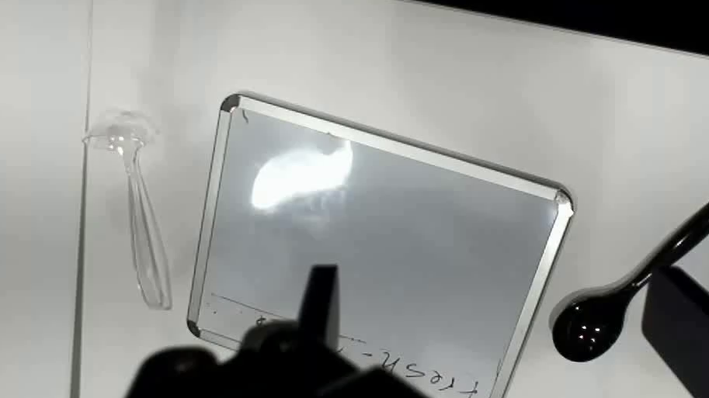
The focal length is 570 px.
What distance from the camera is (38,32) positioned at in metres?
0.621

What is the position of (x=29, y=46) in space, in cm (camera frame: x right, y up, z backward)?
(-34.2, 16.1, -62.7)

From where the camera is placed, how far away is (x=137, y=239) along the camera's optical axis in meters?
0.654

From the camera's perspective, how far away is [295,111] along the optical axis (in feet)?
1.873

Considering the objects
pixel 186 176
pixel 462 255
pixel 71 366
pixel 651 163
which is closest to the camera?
pixel 651 163

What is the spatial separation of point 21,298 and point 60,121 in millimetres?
237

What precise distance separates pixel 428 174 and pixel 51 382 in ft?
1.834

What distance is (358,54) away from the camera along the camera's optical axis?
1.787 feet

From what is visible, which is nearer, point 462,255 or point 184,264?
point 462,255

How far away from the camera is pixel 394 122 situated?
0.550m

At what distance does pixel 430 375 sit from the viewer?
23.50 inches

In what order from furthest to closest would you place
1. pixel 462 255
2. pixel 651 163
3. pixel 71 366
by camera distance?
pixel 71 366, pixel 462 255, pixel 651 163

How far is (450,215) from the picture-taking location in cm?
55.3

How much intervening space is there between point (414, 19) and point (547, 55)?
0.124m

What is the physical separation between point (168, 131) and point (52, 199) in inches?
6.85

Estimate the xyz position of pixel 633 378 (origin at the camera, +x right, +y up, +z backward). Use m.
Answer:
(0.279, -0.180, -0.550)

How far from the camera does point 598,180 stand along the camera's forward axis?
1.685 ft

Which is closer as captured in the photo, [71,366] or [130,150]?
[130,150]

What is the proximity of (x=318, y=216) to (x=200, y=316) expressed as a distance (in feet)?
0.633

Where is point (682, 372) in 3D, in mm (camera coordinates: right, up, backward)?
(81, -43, -134)

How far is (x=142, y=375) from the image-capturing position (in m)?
0.105

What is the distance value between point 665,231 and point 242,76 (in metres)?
0.429

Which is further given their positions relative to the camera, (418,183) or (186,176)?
(186,176)
